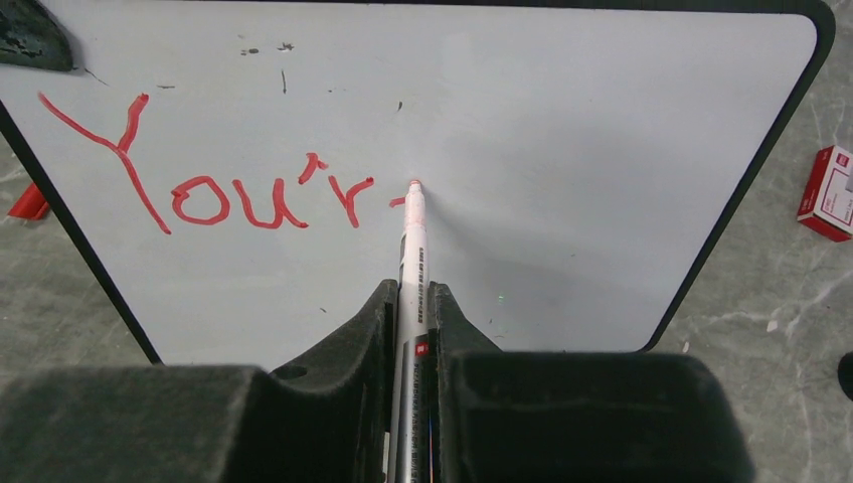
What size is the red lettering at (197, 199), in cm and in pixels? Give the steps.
Actual size ≈ 2.2 cm
Edge pixels: (188, 180), (210, 225)
Apparent size = √((210 − 188)² + (225 − 180)²) = 50 px
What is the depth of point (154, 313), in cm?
22.1
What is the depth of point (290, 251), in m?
0.20
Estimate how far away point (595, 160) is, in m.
0.19
